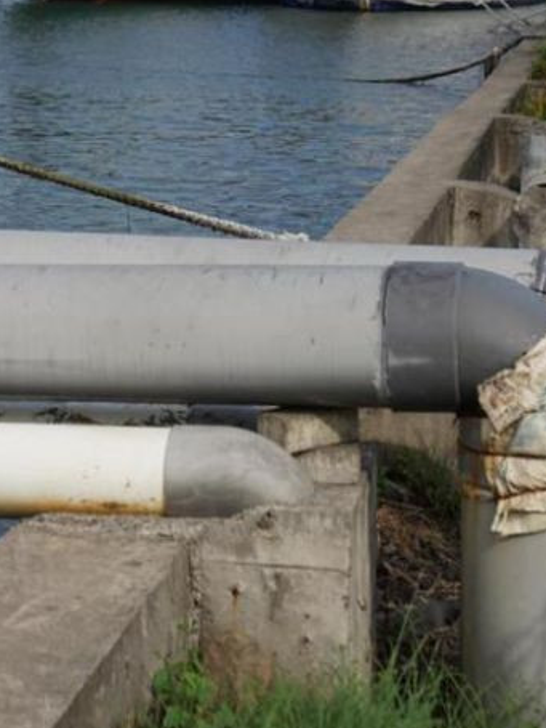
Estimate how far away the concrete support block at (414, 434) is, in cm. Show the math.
Opposite edges: (358, 433), (457, 439)
True span ≈ 33.3 cm
Span in the image = √((457 − 358)² + (439 − 433)²) = 99 px
Focal length ≈ 1870 px
Depth = focal length × true span / span in the image = 1870 × 33.3 / 99 = 629.0 cm
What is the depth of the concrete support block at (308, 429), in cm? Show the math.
Opposite edges: (257, 431), (358, 431)
True span ≈ 23.3 cm
Span in the image = 358 − 257 = 101 px
Depth = focal length × true span / span in the image = 1870 × 23.3 / 101 = 431.4 cm
